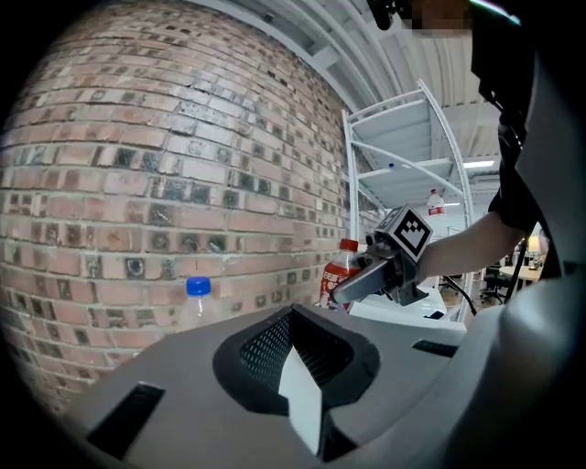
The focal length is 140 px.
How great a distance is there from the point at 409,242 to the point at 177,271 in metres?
0.452

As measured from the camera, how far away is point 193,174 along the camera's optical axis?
0.286m

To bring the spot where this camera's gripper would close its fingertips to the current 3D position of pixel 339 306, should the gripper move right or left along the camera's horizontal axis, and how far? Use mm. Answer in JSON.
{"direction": "right", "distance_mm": 64}

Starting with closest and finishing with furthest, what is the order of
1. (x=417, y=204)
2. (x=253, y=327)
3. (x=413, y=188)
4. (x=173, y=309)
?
(x=253, y=327) → (x=173, y=309) → (x=413, y=188) → (x=417, y=204)

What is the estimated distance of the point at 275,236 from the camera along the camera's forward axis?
450 mm

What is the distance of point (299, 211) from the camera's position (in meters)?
0.531

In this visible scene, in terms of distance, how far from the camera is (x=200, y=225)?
0.990ft

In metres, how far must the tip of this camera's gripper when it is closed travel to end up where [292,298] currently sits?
0.431

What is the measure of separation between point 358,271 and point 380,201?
1275 millimetres

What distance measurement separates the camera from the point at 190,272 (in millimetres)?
281

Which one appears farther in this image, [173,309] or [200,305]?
[173,309]

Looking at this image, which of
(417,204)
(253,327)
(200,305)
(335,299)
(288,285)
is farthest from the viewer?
(417,204)

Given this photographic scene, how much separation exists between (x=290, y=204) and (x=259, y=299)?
13.34 inches

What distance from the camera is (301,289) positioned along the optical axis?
0.528 metres

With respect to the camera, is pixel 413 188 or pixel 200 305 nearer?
pixel 200 305

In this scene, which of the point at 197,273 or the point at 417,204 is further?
the point at 417,204

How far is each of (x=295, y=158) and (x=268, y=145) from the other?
0.127m

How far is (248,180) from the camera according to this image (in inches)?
15.33

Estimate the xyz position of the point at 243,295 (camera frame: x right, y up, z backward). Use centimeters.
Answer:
(-14.5, -18.2, -36.8)

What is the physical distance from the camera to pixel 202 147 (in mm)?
296

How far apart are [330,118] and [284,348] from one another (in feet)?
3.592

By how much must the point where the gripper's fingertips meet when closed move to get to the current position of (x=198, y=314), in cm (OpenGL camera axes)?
(-12.6, -4.9, -2.8)

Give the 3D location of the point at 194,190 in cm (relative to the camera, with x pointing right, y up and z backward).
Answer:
(-24.2, 10.4, -29.0)

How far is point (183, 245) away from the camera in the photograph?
27.3 cm

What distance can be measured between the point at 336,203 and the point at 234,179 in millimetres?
535

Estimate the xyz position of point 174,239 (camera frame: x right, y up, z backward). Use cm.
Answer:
(-27.1, -1.6, -25.9)

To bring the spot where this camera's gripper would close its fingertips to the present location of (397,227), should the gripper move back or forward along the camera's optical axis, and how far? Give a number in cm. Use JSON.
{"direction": "forward", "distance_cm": 5.9}
